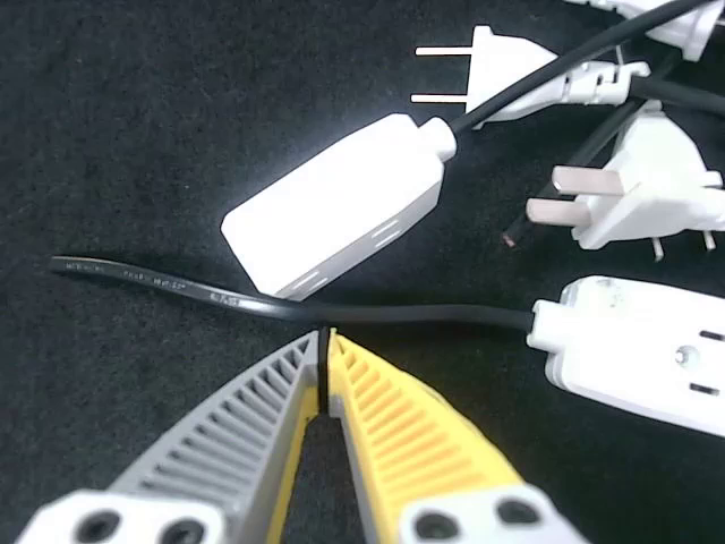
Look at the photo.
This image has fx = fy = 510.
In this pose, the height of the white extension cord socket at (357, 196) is 3 centimeters.
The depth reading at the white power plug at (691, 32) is 13 centimeters.
